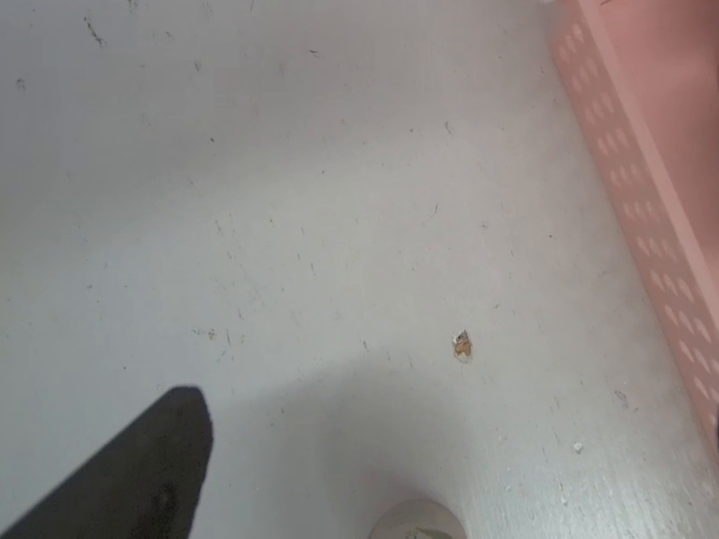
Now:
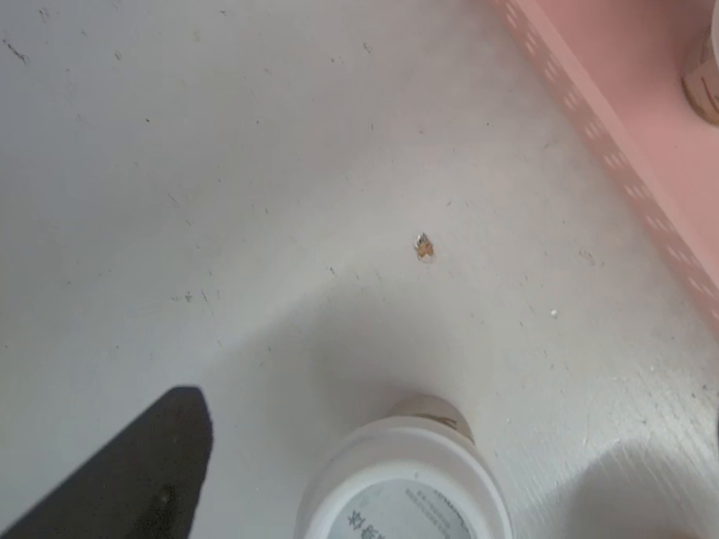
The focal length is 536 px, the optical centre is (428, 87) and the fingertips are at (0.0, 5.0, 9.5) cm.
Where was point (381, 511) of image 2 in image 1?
out of view
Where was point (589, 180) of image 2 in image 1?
[639, 320]
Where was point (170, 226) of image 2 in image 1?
[209, 253]
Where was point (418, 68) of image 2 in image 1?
[494, 162]
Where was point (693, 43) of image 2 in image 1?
out of view
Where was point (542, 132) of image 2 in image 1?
[603, 259]
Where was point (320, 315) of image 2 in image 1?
[343, 388]
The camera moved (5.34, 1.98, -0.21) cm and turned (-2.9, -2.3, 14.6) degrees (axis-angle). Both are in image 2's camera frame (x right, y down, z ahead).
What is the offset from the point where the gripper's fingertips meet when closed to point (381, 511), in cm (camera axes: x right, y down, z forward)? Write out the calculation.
Match in image 1: out of view, so can't triangulate
Depth: about 17.1 cm
Right of the camera: about -1.6 cm
Down from the camera: about 12.7 cm
From the fingertips = (right, down, depth) - fingertips = (-1.6, 12.7, 17.1) - (0.0, 5.0, 9.5) = (-1.6, 7.7, 7.6) cm
Would closing now pinch that exact spot? no
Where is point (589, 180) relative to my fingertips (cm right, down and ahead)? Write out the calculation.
Match in image 1: (639, 320)
Lens distortion: small
Corrected for the turn = (639, 320) rotated by (2.9, 2.3, -14.6) degrees = (709, 230)
Disparity in x = 709 - 589 = 120 px
Pixels from centre = 709 - 428 = 281 px
Depth = (focal length * move right - pixels from centre * move ahead) / disparity = (536 * 5.34 - 281 * (-0.21)) / 120 = (2862.24 - (-59.01)) / 120 = 2921.25 / 120 = 24.3 cm
Right of the camera: about 7.2 cm
Down from the camera: about 3.9 cm
From the fingertips = (right, down, depth) - fingertips = (7.2, 3.9, 24.3) - (0.0, 5.0, 9.5) = (7.2, -1.1, 14.8) cm
Would closing now pinch that exact spot? no
